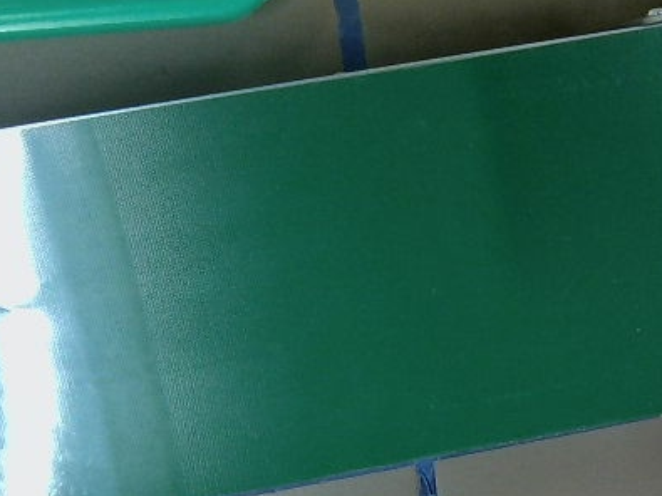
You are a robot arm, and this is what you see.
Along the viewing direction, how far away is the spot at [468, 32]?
33.7 centimetres
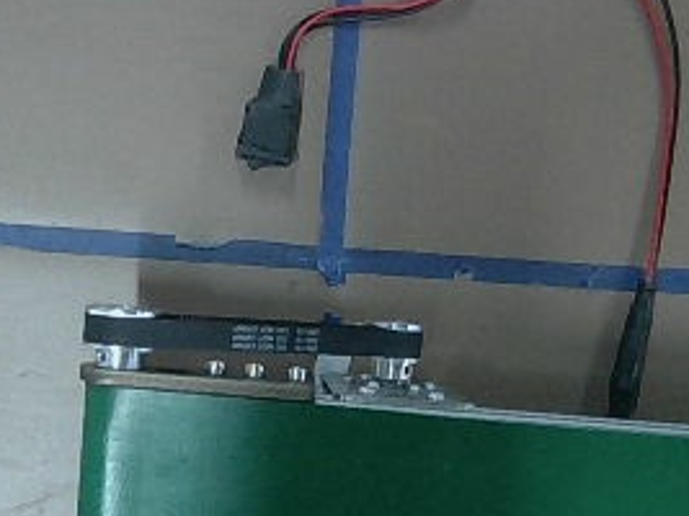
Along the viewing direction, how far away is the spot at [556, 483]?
41.4 centimetres
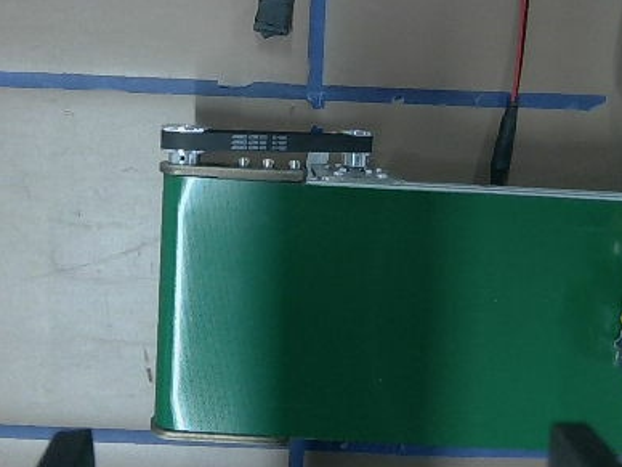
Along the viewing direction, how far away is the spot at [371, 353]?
42.9 centimetres
